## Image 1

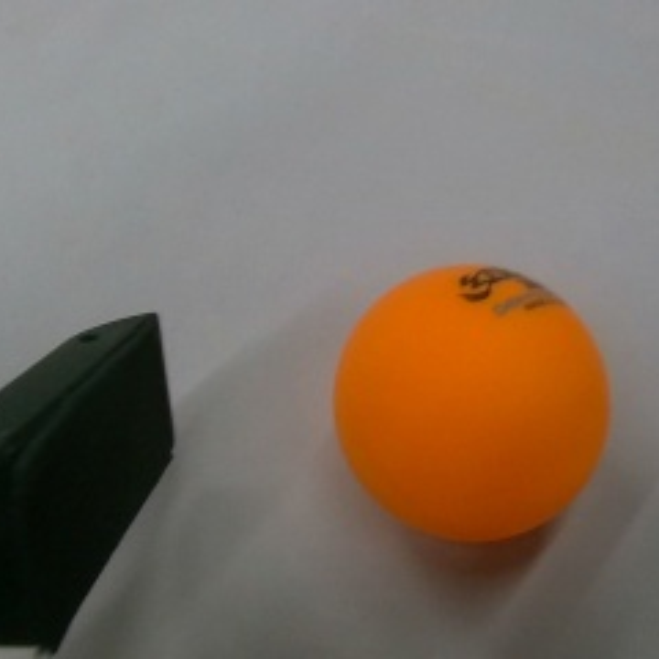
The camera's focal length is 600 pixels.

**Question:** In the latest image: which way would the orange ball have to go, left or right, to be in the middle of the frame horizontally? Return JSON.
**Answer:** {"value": "left"}

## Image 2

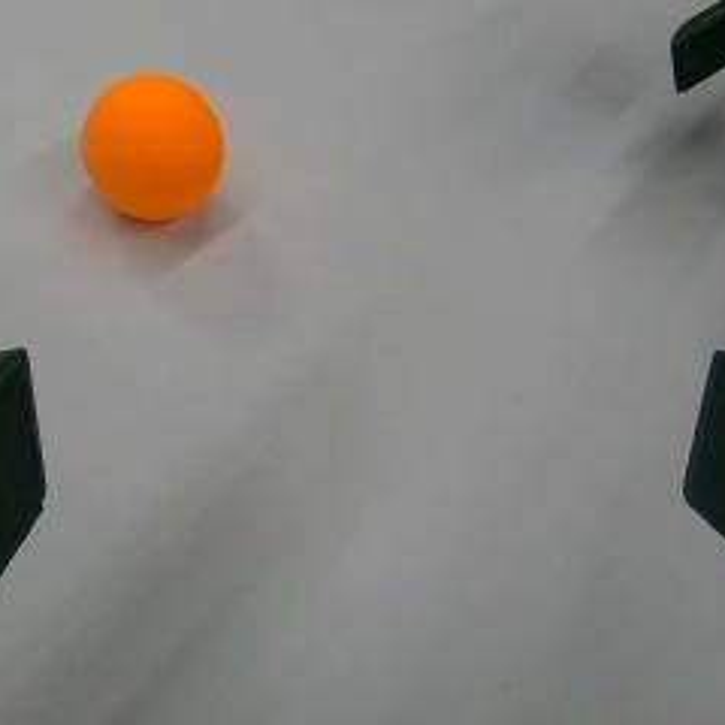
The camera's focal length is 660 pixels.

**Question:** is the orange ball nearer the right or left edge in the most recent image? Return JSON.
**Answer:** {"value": "left"}

